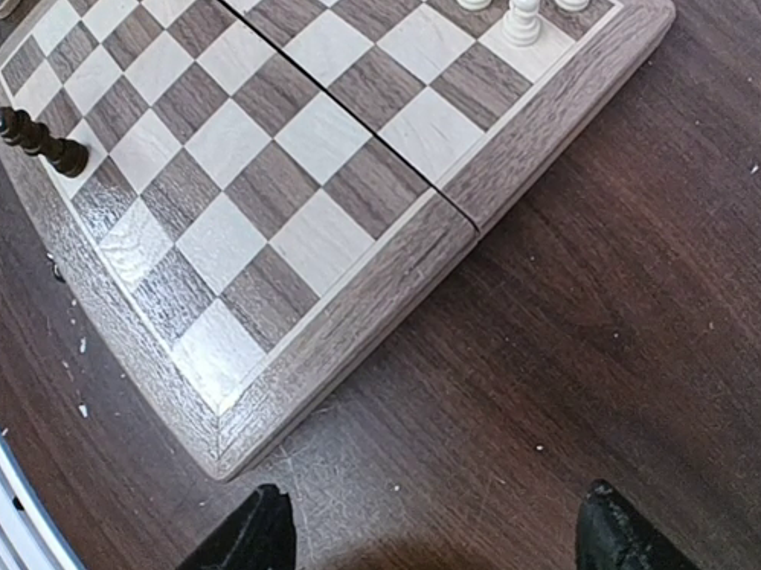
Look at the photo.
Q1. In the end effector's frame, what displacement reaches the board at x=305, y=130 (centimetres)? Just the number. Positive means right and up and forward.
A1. [-4.9, 4.5, 13.8]

